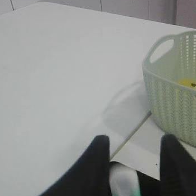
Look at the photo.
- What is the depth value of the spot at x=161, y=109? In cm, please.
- ~33.4 cm.
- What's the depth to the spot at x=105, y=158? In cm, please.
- ~10.2 cm.
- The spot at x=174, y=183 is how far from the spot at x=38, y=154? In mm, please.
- ~296 mm.
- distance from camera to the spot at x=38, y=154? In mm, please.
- ~365 mm.
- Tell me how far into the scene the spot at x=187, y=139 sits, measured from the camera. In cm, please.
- ~33.4 cm.
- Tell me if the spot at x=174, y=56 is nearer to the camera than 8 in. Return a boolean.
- False
